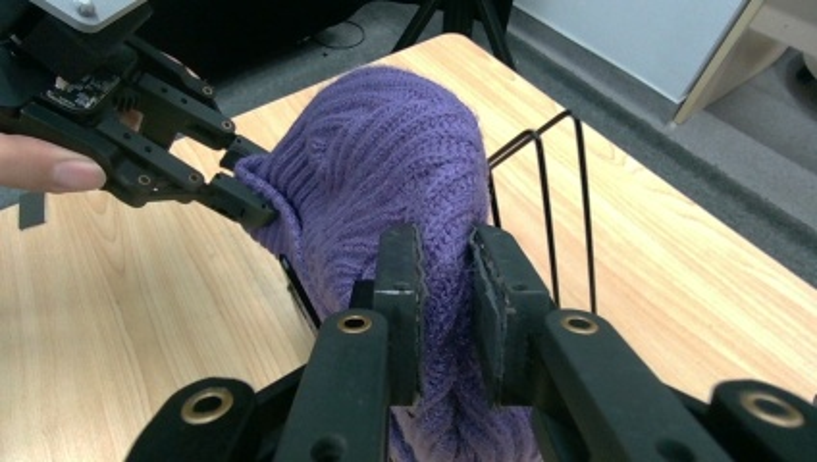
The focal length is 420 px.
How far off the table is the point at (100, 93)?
19.9 cm.
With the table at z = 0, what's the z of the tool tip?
21.9 cm.
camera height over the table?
31.6 cm.
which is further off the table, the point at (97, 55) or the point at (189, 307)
The point at (97, 55).
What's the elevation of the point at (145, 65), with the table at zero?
18.9 cm.
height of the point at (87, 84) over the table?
20.2 cm.
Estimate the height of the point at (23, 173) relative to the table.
19.2 cm.
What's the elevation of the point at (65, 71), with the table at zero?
21.2 cm.
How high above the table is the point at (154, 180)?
16.8 cm.
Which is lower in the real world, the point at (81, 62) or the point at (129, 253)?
The point at (129, 253).
